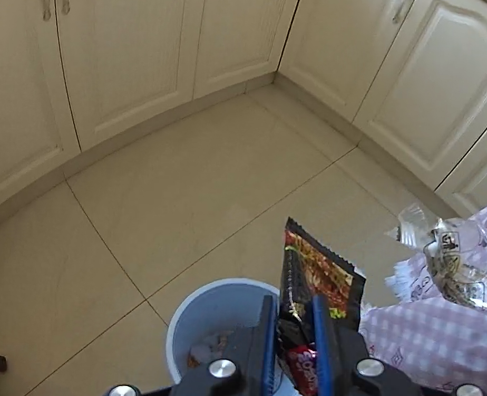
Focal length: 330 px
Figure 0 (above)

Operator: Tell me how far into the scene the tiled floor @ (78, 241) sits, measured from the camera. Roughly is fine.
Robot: 834 mm
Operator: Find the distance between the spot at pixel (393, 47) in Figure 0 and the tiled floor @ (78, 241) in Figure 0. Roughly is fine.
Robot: 1136 mm
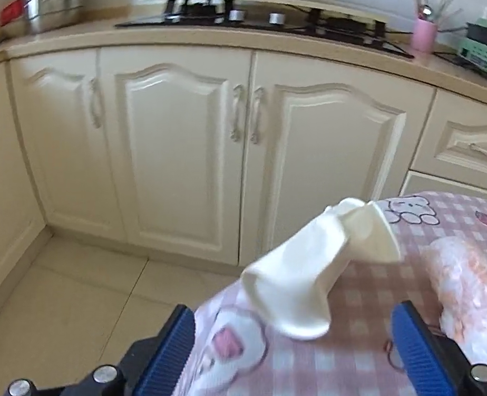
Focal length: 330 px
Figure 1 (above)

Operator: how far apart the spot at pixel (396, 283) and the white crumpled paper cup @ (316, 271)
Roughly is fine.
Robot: 104 mm
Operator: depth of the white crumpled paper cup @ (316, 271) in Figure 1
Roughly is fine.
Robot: 148 mm
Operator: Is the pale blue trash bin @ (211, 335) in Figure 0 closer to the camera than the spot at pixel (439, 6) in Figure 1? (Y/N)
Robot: Y
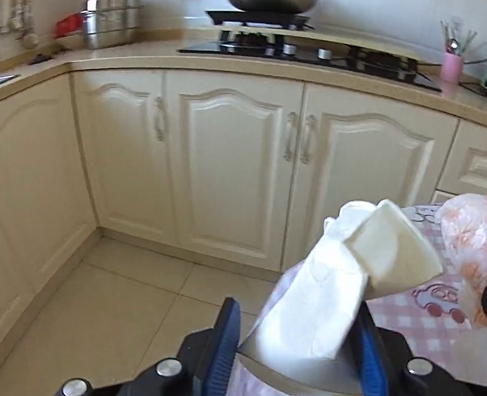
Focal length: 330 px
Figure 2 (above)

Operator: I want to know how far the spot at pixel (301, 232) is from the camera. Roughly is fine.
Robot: 1032 mm
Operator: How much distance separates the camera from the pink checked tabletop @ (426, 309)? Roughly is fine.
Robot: 251 mm
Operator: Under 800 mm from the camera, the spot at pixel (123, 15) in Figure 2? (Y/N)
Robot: N
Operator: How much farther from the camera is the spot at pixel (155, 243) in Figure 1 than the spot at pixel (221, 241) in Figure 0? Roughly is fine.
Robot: 188 mm
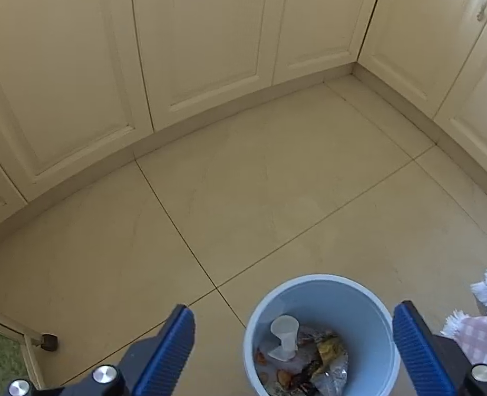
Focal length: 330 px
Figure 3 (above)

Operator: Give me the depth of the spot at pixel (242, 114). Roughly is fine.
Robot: 1118 mm
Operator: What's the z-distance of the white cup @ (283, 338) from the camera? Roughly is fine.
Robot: 566 mm
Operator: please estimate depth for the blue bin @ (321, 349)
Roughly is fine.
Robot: 590 mm
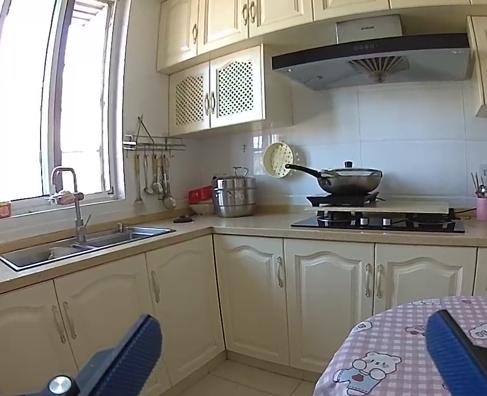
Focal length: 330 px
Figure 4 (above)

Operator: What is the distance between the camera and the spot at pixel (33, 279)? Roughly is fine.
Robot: 893 mm
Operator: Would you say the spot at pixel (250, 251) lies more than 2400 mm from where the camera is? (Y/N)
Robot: N
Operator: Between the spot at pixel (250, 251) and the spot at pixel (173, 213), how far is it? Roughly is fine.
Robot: 819 mm
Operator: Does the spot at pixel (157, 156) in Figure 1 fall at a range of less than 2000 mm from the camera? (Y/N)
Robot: Y
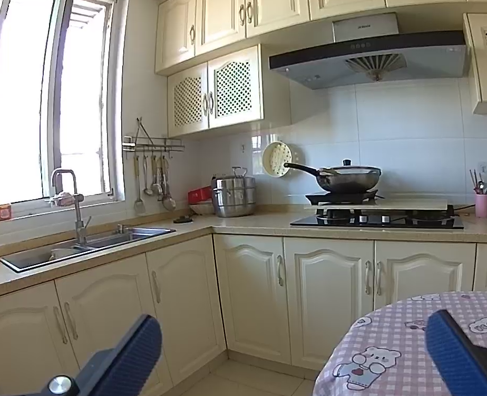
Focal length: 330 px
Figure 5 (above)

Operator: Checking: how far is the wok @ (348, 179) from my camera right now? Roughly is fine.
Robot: 1465 mm
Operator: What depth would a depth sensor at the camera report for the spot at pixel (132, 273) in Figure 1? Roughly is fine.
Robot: 1113 mm
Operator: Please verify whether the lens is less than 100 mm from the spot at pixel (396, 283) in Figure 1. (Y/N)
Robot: N
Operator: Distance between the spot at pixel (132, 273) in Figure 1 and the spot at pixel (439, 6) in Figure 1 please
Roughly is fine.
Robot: 1497 mm
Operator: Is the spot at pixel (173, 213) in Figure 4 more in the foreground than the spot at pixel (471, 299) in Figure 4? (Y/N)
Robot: N
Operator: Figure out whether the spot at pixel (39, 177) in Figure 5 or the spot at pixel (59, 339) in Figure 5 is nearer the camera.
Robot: the spot at pixel (59, 339) in Figure 5
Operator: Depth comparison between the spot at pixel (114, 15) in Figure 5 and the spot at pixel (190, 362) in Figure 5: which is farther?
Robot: the spot at pixel (114, 15) in Figure 5
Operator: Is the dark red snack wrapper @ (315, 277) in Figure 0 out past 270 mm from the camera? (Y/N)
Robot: N
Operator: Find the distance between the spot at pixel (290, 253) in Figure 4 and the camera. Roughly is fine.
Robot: 1417 mm
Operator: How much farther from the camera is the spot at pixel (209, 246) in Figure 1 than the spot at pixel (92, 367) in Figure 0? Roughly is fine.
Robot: 392 mm
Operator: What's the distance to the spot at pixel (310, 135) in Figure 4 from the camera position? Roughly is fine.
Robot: 1930 mm
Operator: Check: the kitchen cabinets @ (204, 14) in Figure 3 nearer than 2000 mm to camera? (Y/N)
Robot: Y
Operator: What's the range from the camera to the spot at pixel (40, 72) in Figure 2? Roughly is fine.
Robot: 851 mm
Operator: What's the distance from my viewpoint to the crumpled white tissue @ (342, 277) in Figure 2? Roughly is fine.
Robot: 105 mm
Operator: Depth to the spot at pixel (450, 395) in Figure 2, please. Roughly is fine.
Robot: 55 mm
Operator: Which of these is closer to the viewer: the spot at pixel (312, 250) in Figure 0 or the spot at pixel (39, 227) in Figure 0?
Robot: the spot at pixel (312, 250) in Figure 0
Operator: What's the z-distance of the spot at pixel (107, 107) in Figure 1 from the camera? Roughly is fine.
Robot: 816 mm
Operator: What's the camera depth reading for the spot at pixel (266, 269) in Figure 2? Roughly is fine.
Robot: 1163 mm
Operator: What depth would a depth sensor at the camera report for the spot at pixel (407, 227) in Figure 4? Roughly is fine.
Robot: 1229 mm
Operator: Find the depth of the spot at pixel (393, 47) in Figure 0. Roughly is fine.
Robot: 910 mm
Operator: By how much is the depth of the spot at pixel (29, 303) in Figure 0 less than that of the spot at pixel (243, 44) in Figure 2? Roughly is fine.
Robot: 323 mm
